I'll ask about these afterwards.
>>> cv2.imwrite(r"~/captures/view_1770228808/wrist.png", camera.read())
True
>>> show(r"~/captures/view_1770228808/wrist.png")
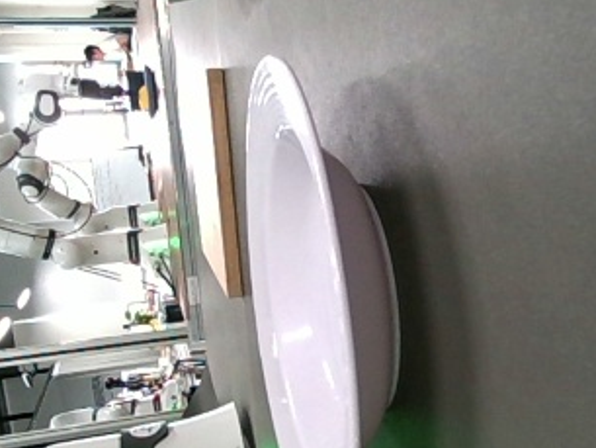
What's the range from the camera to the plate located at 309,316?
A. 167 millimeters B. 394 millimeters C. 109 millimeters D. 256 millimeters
B
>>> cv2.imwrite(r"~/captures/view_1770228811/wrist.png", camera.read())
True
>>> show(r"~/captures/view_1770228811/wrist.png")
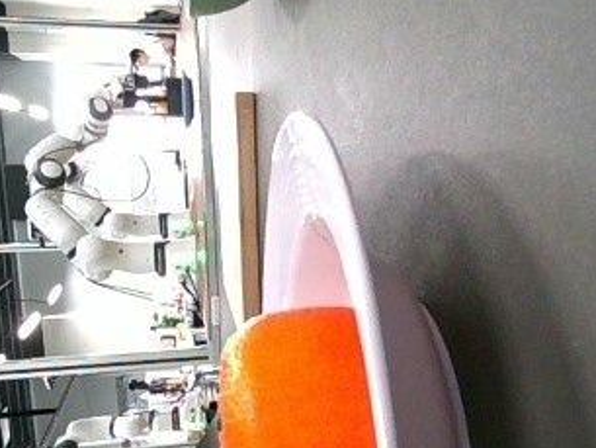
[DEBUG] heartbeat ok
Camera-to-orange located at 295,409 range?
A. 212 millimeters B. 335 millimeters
A
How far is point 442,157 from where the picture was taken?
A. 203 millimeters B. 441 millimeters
A
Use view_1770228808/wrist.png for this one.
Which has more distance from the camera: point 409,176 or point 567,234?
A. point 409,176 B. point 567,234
A
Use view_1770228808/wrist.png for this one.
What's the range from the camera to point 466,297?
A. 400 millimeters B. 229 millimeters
B
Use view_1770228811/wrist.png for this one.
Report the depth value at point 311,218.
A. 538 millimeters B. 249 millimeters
B
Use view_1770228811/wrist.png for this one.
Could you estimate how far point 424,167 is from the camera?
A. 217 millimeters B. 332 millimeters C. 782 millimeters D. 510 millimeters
A
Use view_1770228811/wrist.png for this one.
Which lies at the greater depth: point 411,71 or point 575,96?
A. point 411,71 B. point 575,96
A
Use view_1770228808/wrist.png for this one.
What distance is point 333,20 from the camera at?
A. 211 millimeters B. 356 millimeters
B
